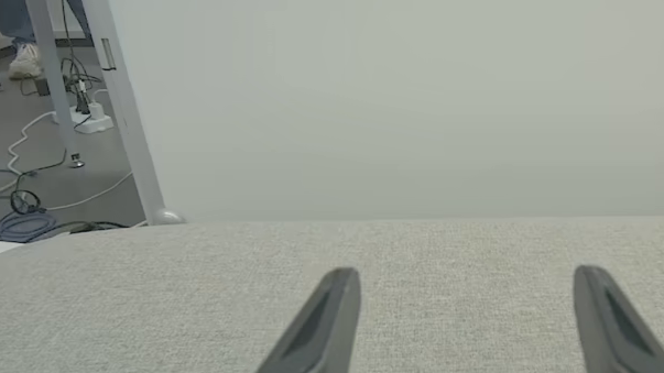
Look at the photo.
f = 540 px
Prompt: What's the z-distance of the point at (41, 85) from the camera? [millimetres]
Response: The camera is 2461 millimetres from the point at (41, 85).

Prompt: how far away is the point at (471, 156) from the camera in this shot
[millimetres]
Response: Roughly 654 millimetres from the viewpoint.

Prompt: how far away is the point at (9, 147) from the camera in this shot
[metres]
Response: Estimated at 1.88 metres.

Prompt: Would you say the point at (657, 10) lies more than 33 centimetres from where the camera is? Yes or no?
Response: yes

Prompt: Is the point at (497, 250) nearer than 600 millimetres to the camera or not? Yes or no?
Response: yes

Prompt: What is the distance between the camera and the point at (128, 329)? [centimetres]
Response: Its depth is about 33 centimetres.

